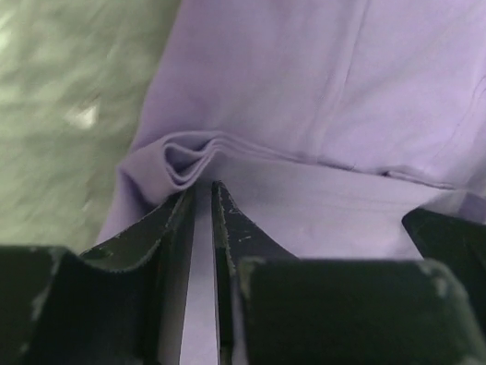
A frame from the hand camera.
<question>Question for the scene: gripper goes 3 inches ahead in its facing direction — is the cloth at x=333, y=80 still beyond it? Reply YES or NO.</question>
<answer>NO</answer>
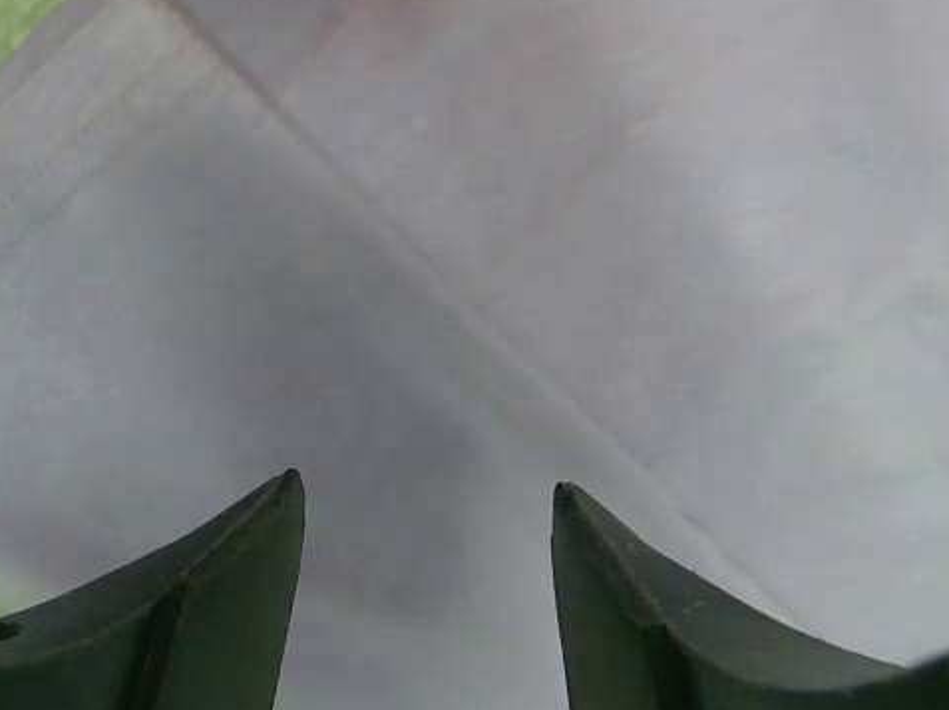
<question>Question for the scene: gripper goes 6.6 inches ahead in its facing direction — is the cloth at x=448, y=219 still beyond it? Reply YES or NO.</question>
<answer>NO</answer>
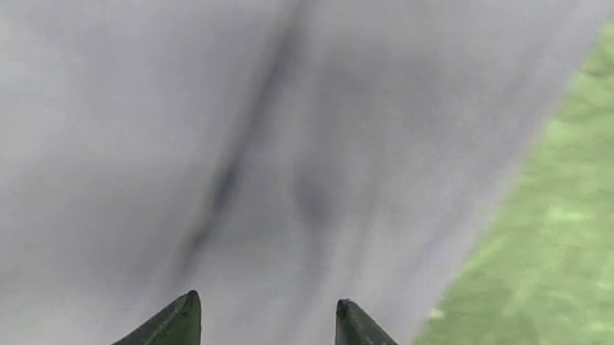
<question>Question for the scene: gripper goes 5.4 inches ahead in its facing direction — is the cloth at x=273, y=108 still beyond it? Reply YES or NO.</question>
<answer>NO</answer>
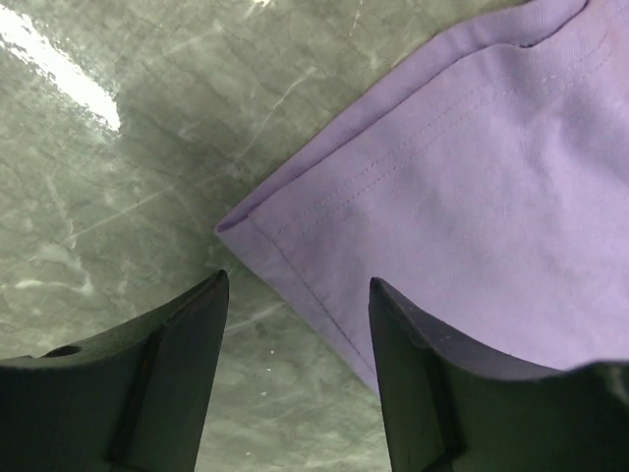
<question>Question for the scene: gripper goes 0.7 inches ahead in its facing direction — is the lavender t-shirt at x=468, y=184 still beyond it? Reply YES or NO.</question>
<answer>YES</answer>
